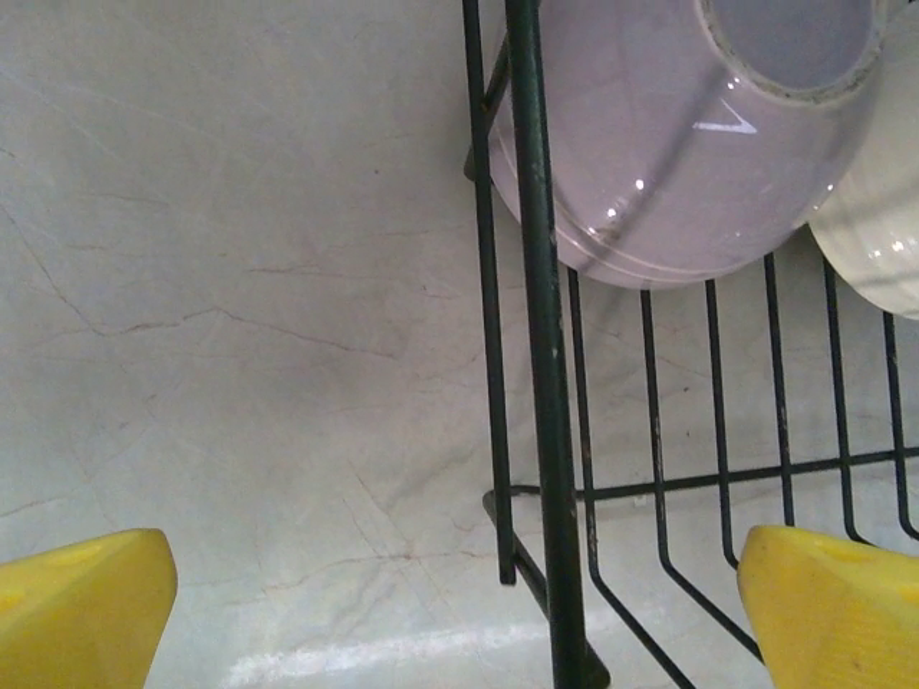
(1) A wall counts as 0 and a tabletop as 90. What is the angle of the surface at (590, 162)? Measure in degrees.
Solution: About 27 deg
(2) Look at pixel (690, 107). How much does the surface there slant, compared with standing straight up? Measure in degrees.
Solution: About 57 deg
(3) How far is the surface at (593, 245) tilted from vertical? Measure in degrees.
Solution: About 18 deg
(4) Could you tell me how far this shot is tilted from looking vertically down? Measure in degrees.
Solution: About 14 deg
